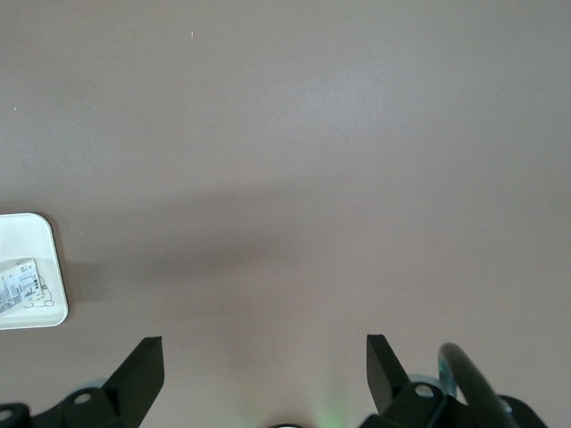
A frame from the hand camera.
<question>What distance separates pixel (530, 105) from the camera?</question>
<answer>56.5 centimeters</answer>
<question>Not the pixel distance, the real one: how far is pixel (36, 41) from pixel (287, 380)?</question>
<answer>74.5 centimeters</answer>
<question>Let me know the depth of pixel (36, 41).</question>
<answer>55.5 centimeters</answer>
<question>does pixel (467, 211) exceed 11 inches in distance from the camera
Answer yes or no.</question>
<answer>Yes</answer>
